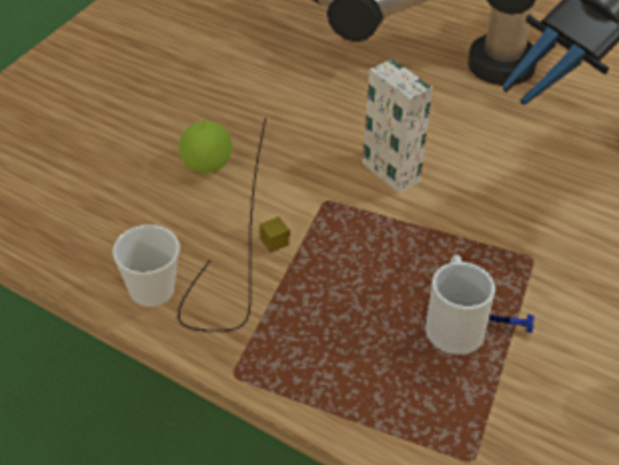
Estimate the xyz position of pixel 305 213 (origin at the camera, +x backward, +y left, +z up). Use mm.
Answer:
(-1426, 8, 29)

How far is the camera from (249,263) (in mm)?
1353

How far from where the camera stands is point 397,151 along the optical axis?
4.626 feet

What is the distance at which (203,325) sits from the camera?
4.198 ft

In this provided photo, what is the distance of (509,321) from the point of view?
1.280 meters

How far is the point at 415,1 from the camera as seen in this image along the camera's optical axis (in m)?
1.529

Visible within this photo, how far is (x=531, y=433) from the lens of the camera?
1186 mm

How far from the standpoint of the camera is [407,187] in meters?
1.462

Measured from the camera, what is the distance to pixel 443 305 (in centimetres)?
120.8

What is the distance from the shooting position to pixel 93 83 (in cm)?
163.2

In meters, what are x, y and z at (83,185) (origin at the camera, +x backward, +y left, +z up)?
(-1.458, 0.347, 0.072)
